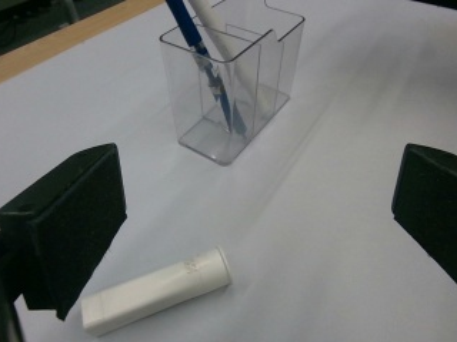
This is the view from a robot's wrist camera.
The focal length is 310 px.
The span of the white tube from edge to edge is 0.023 metres.
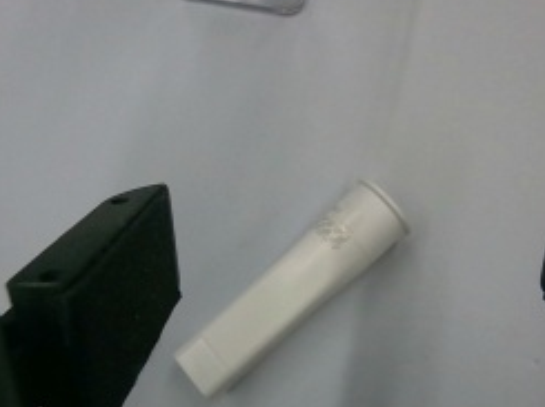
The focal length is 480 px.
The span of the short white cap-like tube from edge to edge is 0.020 metres.
